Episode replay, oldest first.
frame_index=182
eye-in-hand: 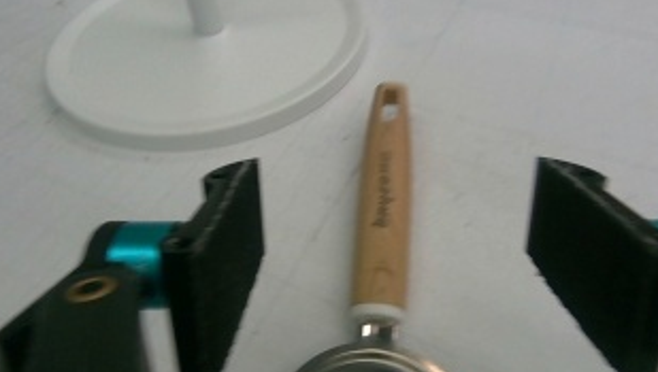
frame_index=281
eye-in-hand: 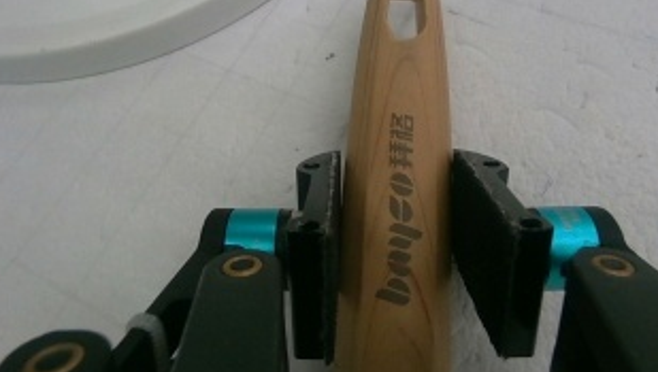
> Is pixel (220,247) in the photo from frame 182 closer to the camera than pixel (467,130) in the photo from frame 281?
yes
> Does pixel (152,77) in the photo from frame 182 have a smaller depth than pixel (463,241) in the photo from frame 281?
no
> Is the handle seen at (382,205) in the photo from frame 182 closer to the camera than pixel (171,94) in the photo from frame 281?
no
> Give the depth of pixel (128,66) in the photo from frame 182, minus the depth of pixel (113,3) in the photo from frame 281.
15.4 centimetres
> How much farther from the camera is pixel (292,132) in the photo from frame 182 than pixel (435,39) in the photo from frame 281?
15.8 centimetres
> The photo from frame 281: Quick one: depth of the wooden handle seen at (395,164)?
8.4 centimetres
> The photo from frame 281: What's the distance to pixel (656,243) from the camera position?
10.3 centimetres
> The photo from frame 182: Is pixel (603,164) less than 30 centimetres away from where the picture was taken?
yes
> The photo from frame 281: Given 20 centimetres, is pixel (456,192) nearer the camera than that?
yes
